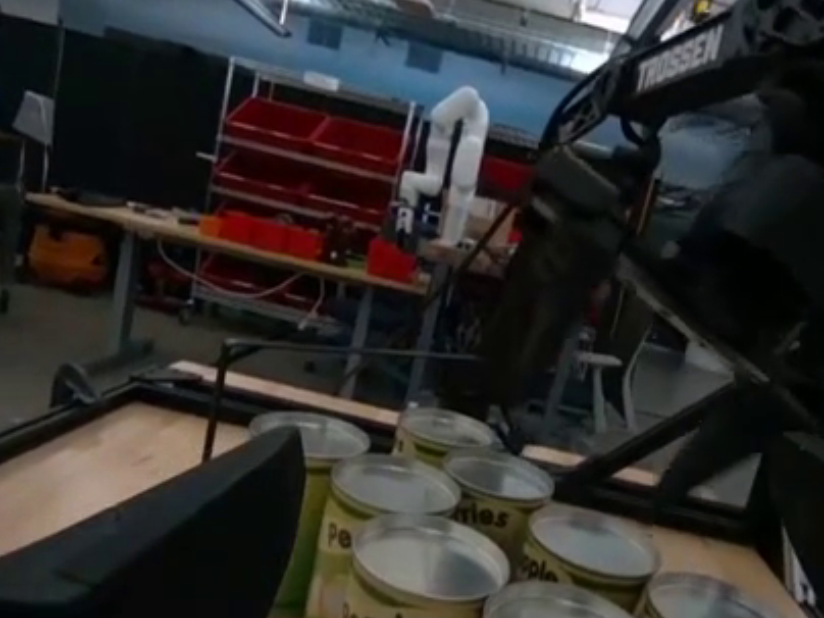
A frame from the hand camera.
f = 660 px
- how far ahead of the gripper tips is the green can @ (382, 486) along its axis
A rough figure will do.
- 20 centimeters more.
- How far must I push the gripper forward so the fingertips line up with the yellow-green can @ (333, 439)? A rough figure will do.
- 25 centimeters or so.
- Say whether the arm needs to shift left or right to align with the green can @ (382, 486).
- From what I can see, left.
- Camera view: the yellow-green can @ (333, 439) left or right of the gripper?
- Left, I think.
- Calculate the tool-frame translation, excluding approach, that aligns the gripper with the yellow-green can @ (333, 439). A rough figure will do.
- You'd move 10 centimeters left and 12 centimeters down.
